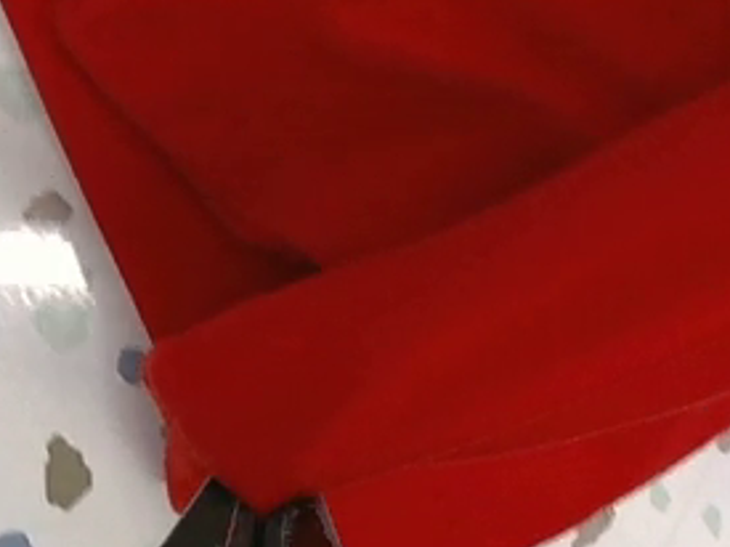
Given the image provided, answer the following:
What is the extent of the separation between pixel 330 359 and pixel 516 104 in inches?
4.85

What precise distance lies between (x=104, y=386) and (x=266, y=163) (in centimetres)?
6.5

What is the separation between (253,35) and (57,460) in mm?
108

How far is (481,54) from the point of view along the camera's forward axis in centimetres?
23.6

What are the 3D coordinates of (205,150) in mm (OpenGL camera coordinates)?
(-34, 26, -219)

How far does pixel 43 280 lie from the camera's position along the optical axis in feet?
0.735

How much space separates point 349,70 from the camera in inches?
8.78

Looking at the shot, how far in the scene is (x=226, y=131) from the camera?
0.219 meters

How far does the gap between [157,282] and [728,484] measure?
209mm

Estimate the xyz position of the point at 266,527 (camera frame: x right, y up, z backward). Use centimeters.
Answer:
(-1.1, -2.9, -11.5)

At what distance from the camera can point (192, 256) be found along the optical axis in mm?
229

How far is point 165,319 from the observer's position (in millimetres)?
232

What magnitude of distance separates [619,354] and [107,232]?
0.118 m

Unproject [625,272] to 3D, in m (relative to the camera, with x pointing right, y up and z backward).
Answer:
(0.037, 0.000, -0.151)

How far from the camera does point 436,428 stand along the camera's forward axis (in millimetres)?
142

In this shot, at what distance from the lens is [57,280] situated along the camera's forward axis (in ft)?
0.740

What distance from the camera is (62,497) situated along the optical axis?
24.2 cm
